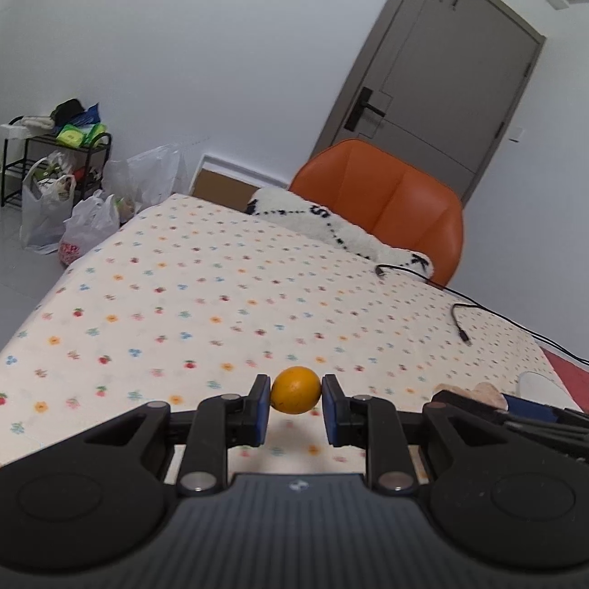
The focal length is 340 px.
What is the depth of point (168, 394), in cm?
18.4
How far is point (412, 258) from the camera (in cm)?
78.0
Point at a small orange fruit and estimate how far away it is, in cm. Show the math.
Position in the image: (296, 387)
Opposite edges: (295, 366), (295, 413)
Size in the image = 413 - 366 = 47 px
Real size ≈ 2.1 cm
Depth = focal length × real size / size in the image = 340 × 2.1 / 47 = 15.2 cm
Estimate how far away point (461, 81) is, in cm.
127.8
